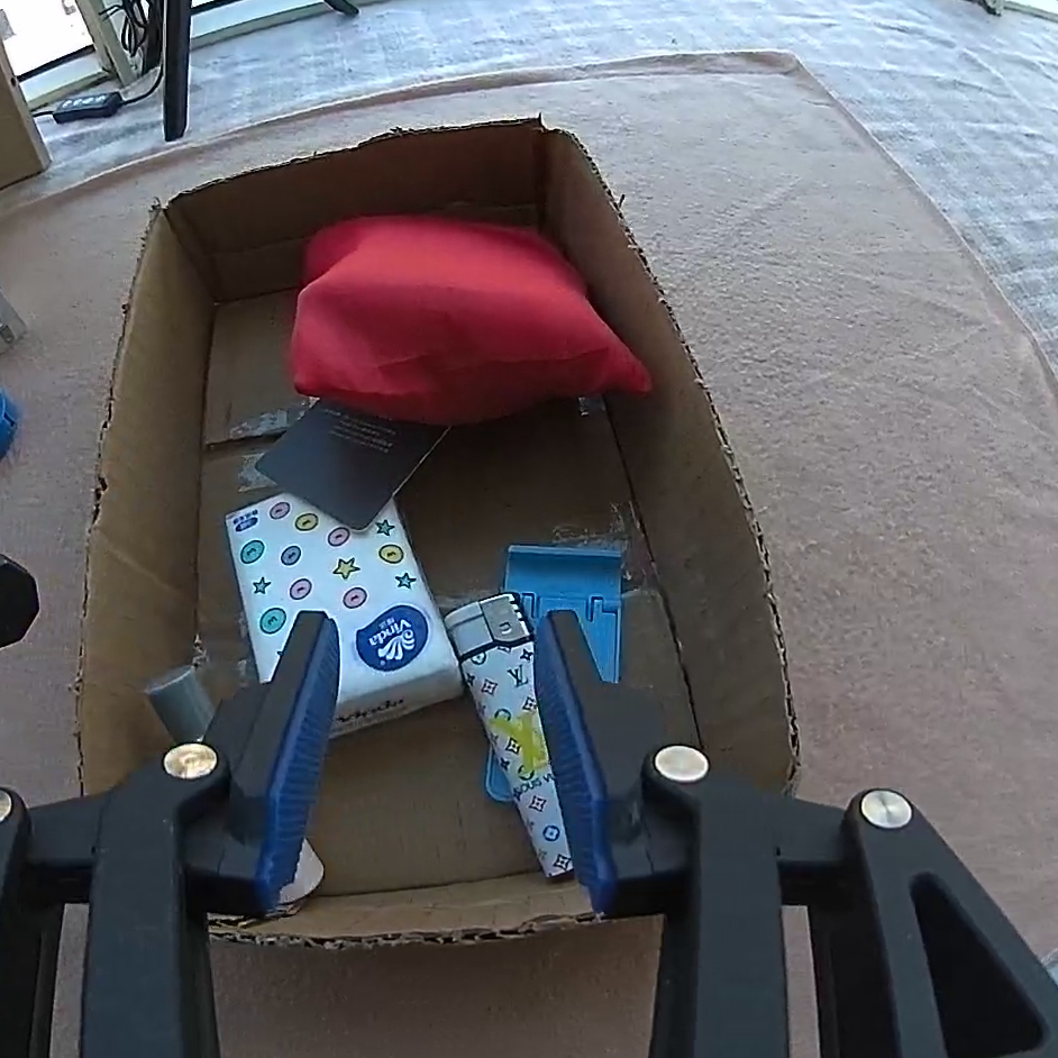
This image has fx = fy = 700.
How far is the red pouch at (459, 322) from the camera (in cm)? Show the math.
Real size ≈ 9.6 cm
Endpoints: (297, 302), (624, 344)
Size in pixels = sqrt((624 - 297)^2 + (344 - 302)^2) = 330 px
Distance = focal length * real size / size in pixels = 700 * 9.6 / 330 = 20.4 cm
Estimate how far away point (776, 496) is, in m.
0.22
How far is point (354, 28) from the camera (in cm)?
46.2
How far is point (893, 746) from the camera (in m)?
0.17
